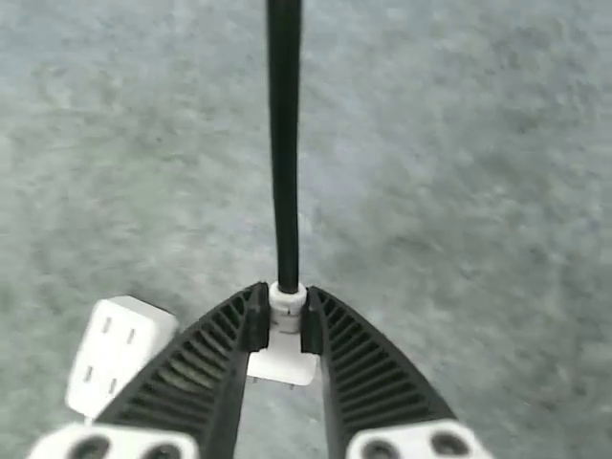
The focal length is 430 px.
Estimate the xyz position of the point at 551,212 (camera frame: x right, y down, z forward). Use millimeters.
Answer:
(108, -5, 189)

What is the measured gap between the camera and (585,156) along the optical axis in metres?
0.190

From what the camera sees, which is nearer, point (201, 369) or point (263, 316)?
point (201, 369)

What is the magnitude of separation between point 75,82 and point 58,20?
0.120ft

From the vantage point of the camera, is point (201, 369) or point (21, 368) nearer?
point (201, 369)

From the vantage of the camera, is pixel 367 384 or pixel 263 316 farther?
pixel 263 316

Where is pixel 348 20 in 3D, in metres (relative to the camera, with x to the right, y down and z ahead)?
(0.023, -0.099, 0.211)

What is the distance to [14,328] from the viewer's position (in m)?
0.219

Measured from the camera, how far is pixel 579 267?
186 mm

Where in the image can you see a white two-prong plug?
[284,359]

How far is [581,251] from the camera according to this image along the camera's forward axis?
0.610 ft

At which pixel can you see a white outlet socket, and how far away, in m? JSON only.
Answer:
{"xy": [116, 355], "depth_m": 0.188}

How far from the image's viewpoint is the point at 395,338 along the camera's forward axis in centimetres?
19.3

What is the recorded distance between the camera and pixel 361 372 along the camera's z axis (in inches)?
3.70

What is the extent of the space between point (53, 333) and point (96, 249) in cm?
4.8

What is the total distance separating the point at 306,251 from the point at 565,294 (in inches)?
4.45

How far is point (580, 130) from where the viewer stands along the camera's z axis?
19.1cm

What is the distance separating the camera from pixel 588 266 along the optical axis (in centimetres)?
18.5

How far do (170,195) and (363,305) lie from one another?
0.346 feet
